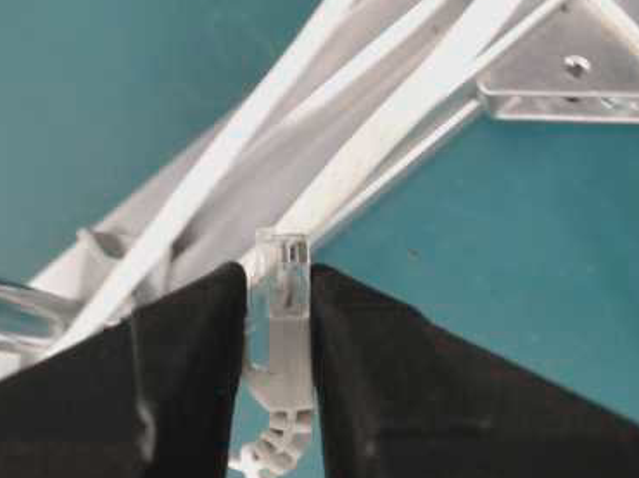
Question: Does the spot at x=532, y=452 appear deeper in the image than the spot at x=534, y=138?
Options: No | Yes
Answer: No

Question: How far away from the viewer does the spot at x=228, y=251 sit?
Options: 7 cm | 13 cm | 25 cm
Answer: 25 cm

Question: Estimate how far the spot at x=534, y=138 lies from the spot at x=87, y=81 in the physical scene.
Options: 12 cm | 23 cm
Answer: 12 cm

